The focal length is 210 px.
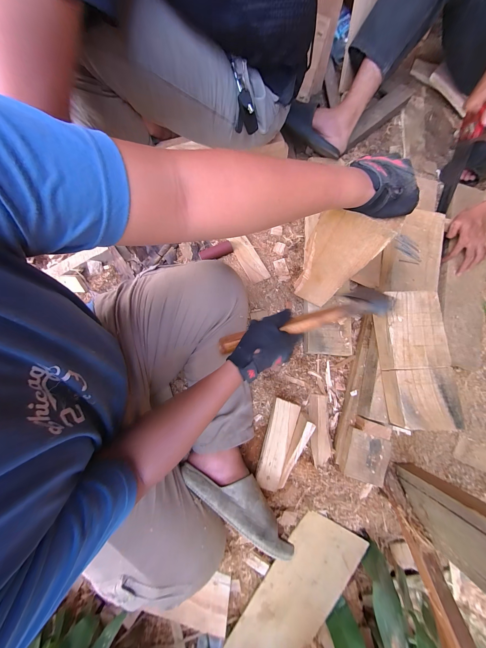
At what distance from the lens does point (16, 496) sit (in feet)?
0.570

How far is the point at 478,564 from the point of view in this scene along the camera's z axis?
33.1 cm

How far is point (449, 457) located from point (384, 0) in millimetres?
1219

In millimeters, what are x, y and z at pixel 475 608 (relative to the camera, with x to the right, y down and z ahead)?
(915, 1122, 843)

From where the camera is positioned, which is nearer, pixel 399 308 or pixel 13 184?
pixel 13 184

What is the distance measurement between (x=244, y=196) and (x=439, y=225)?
2.045 ft

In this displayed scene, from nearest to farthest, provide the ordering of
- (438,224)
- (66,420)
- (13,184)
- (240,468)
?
(13,184) → (66,420) → (240,468) → (438,224)

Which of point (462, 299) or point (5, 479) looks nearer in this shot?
point (5, 479)

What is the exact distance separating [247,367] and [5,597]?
30.1cm

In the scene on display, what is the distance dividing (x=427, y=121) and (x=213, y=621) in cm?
165.0

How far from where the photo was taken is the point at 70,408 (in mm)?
256

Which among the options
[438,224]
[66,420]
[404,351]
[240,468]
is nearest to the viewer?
[66,420]

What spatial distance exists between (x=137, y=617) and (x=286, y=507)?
485mm

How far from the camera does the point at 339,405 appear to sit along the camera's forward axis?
1.874 ft

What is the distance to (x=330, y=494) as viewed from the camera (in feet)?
1.808

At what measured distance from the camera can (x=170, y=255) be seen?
0.693 meters

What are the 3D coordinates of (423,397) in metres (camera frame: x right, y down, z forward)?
(0.371, 0.151, 0.439)

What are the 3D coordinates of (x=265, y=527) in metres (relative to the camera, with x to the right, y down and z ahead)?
(0.045, 0.416, 0.436)

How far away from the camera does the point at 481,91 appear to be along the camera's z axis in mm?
543

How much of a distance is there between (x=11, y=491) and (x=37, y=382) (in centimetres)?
9.3

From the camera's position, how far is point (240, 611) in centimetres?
54.7

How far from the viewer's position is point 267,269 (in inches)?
26.27
